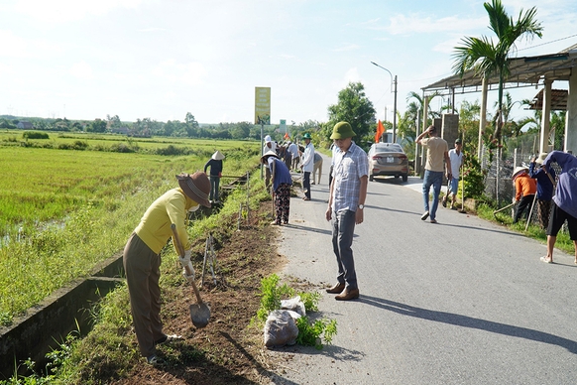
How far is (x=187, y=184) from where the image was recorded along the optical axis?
4876 millimetres

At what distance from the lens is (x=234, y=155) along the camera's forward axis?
161 feet

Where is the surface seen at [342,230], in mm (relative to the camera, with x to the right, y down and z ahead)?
(634, 448, 6018)

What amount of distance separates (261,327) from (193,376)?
1.05 metres

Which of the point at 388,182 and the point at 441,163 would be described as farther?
the point at 388,182

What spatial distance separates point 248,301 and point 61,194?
1569cm

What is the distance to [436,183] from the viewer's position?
1142 centimetres

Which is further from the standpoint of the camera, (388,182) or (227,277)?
(388,182)

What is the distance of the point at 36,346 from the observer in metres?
6.70

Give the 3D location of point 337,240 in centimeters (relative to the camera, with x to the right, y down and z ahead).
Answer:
(59, 58, 620)

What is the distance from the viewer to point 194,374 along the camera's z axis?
4405 millimetres

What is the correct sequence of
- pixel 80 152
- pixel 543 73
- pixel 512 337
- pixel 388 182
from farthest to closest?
pixel 80 152
pixel 388 182
pixel 543 73
pixel 512 337

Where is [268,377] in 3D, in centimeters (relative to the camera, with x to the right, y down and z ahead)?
(-17, 155, 431)

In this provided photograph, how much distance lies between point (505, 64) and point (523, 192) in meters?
5.58

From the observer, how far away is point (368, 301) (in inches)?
245

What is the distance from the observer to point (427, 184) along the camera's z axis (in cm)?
1145

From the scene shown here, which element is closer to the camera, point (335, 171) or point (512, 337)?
point (512, 337)

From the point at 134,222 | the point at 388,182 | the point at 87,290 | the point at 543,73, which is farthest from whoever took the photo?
the point at 388,182

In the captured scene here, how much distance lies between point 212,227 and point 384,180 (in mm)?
13306

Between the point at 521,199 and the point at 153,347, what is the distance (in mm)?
9160

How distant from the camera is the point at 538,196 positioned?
1026cm

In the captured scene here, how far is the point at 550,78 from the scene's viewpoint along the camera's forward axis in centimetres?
1841

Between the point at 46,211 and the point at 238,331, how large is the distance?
12.8 meters
